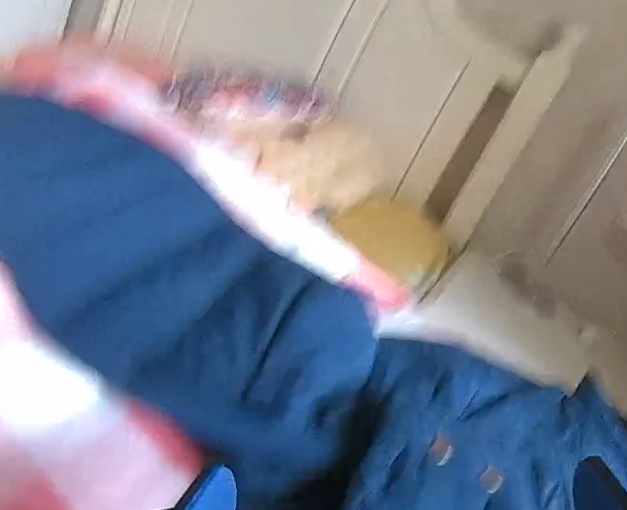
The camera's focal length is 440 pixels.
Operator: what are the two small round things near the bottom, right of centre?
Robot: They look like buttons or metal snaps on the fabric.
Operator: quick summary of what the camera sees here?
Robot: A blurry, tilted view of dark blue clothing lying on a bed with pink-and-white checked bedding, with some soft-looking items near a pale panelled surface behind.
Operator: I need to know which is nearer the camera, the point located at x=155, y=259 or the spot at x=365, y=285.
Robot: The point located at x=155, y=259.
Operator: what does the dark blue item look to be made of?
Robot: Woven fabric
